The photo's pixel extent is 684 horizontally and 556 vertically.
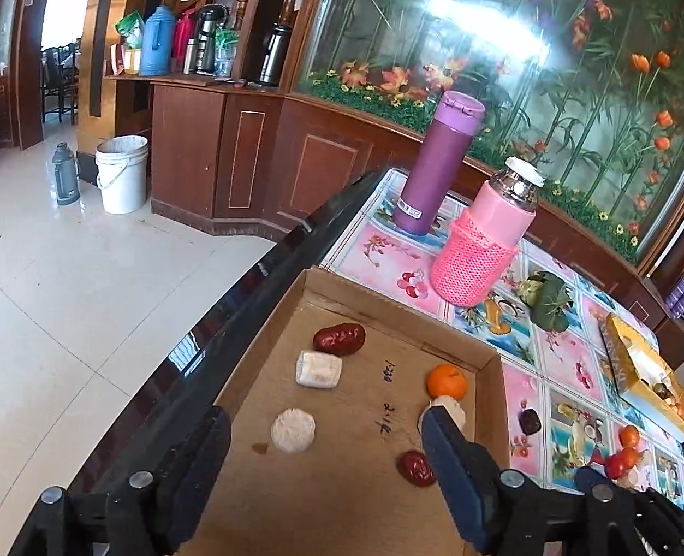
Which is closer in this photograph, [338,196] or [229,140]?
[338,196]

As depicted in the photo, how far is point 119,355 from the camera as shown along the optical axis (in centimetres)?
94.7

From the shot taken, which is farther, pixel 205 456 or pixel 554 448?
pixel 554 448

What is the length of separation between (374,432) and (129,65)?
187.4 cm

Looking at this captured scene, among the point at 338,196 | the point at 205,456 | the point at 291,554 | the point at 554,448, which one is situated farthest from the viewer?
the point at 338,196

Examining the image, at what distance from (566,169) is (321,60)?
1.12 metres

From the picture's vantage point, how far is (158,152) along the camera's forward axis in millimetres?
1382

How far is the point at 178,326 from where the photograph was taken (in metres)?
1.12

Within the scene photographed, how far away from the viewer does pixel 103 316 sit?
3.406 ft

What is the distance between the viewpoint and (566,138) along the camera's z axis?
1086mm

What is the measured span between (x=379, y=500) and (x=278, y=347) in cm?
14.6

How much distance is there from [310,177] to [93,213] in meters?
1.23

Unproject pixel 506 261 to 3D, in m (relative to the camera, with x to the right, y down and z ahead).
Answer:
(0.187, -0.023, 0.351)

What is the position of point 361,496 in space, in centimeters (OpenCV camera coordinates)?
(1.4, 14.5, 19.1)

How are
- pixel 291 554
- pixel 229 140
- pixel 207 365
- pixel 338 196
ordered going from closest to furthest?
pixel 291 554, pixel 207 365, pixel 338 196, pixel 229 140

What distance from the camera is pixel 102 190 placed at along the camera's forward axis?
4.699ft

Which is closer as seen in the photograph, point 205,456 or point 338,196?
point 205,456

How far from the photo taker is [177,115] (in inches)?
49.03

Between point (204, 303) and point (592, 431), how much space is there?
1270 millimetres

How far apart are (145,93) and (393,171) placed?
67.30 inches

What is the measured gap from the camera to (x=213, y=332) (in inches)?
10.74

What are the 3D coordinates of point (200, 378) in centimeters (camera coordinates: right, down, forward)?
(-11.0, 7.6, 23.5)

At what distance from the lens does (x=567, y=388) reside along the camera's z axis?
0.34 m
